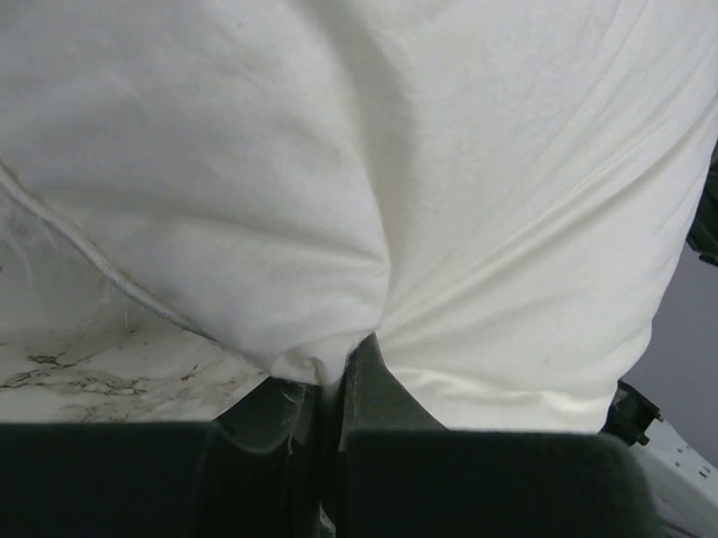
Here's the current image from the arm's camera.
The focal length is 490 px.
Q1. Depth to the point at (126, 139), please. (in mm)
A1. 111

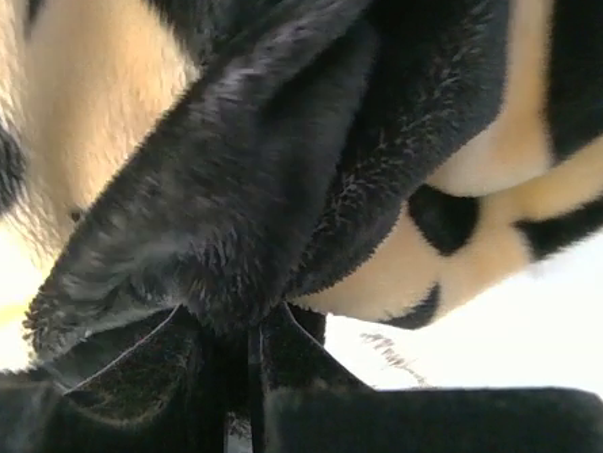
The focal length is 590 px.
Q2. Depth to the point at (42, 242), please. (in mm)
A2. 126

